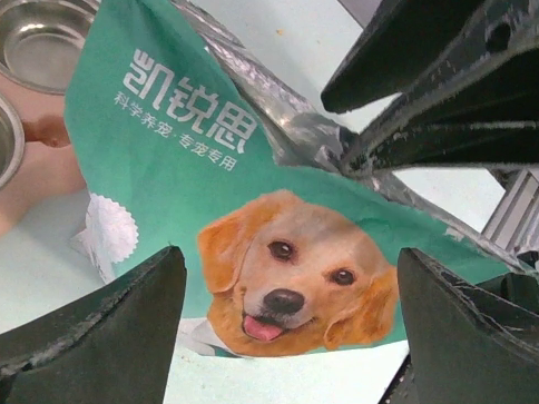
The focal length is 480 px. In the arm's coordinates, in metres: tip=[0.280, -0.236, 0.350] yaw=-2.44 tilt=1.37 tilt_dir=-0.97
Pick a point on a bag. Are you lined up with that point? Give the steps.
Bag: at (288, 236)
Going straight down, the gripper lands at: (120, 373)
Error right in the picture ≈ 0.035 m
Error up in the picture ≈ 0.038 m
Picture right, in the arm's axes = (cos(yaw), sin(yaw)) = (cos(-2.44), sin(-2.44)) = (-0.764, -0.645)
Picture up, in the arm's axes = (-sin(yaw), cos(yaw)) = (0.645, -0.764)
Move = error right × picture right + error up × picture up = 0.035 × (-0.764, -0.645) + 0.038 × (0.645, -0.764) = (-0.002, -0.052) m
Target = tip + move = (0.280, -0.236) + (-0.002, -0.052) = (0.278, -0.288) m
Distance to move = √((-0.002)² + (-0.052)²) = 0.052 m
Lined up (within 0.02 m)? 0.052 ≥ 0.02, so no
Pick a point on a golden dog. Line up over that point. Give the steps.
Golden dog: at (299, 273)
Going straight down, the gripper lands at: (120, 373)
Error right in the picture ≈ 0.048 m
Error up in the picture ≈ 0.025 m
Picture right, in the arm's axes = (cos(yaw), sin(yaw)) = (cos(-2.44), sin(-2.44)) = (-0.764, -0.645)
Picture up, in the arm's axes = (-sin(yaw), cos(yaw)) = (0.645, -0.764)
Move = error right × picture right + error up × picture up = 0.048 × (-0.764, -0.645) + 0.025 × (0.645, -0.764) = (-0.021, -0.050) m
Target = tip + move = (0.280, -0.236) + (-0.021, -0.050) = (0.259, -0.286) m
Distance to move = √((-0.021)² + (-0.050)²) = 0.054 m
Lined up before the move (within 0.02 m)? 0.054 ≥ 0.02, so no
